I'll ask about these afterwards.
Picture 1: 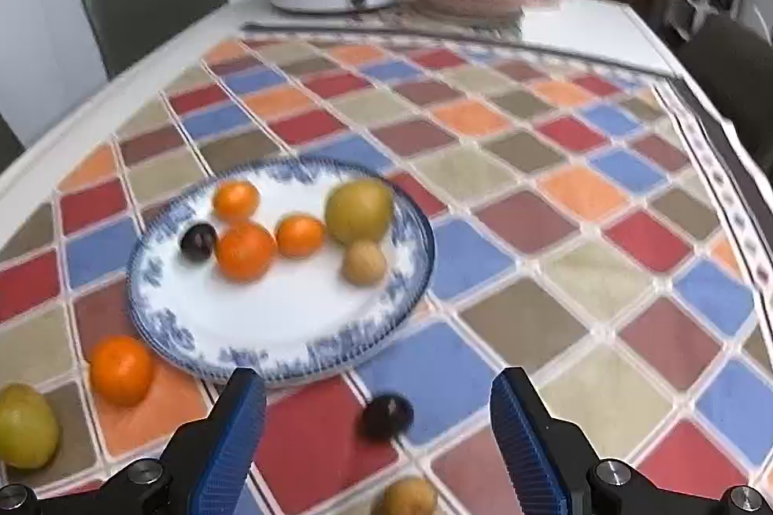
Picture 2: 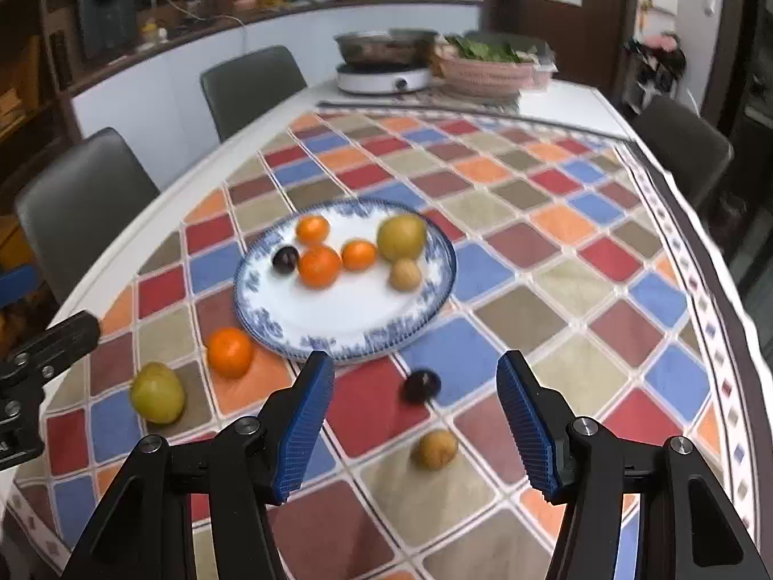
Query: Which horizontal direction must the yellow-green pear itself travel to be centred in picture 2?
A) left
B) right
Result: B)
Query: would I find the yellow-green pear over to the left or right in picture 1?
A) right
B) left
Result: B)
